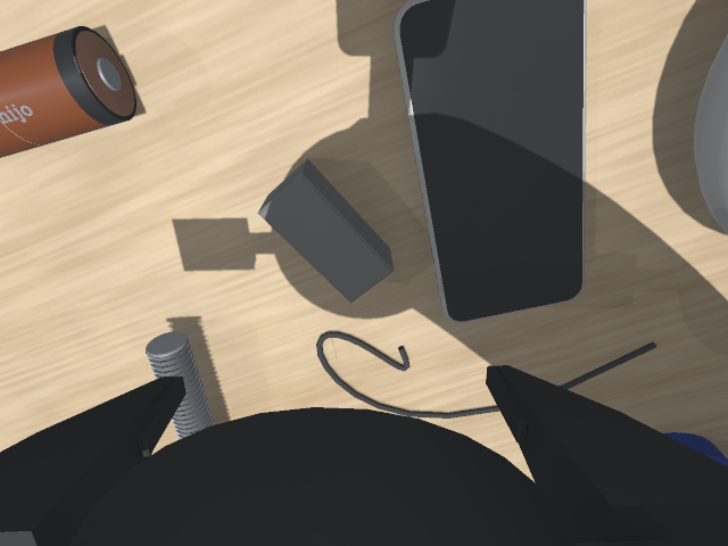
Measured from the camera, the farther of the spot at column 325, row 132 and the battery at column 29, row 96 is the spot at column 325, row 132.
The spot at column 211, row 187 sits 7.7 inches from the camera.
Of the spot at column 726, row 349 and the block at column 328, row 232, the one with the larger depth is the spot at column 726, row 349.
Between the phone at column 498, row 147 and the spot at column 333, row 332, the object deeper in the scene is the spot at column 333, row 332.
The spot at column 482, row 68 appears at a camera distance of 6.6 inches.
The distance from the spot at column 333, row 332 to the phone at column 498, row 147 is 4.9 inches.
